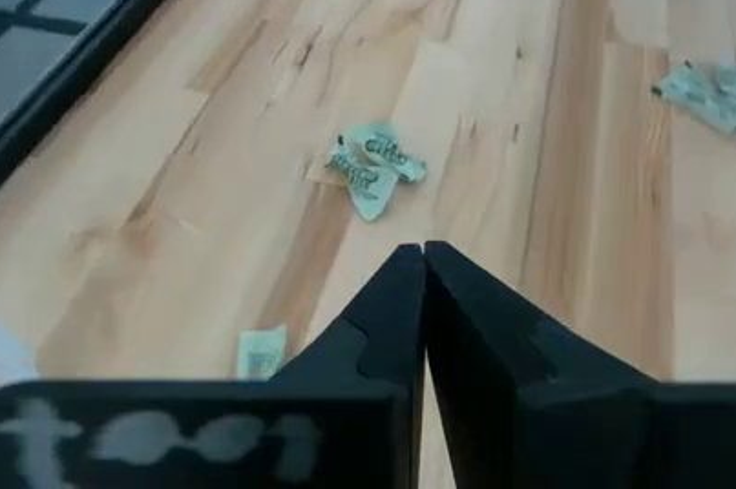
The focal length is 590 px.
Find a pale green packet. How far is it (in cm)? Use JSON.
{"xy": [375, 135], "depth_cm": 37.3}
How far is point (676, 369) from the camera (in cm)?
27.6
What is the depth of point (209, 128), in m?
0.398
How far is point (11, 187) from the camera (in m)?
0.373
